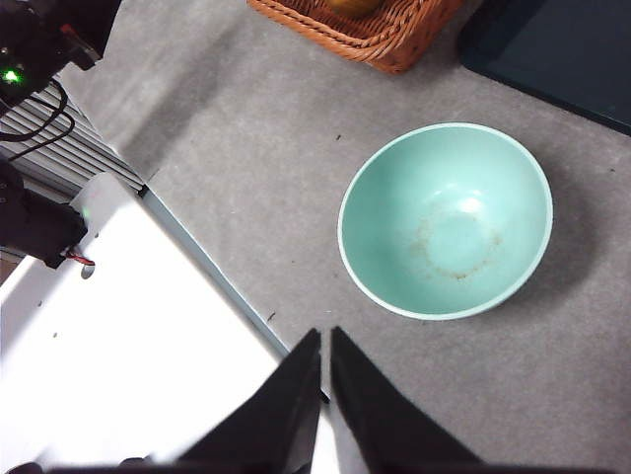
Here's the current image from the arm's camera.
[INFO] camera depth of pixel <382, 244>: 12.0 inches
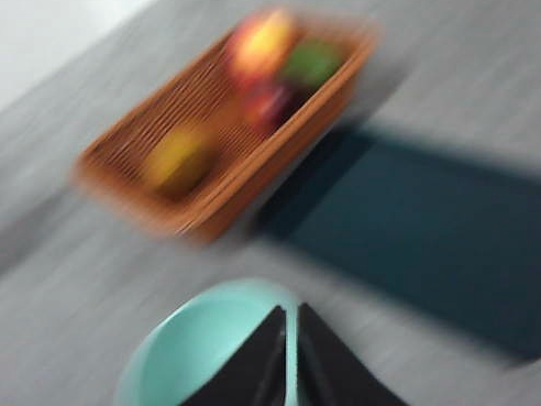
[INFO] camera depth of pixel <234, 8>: 31.5 inches
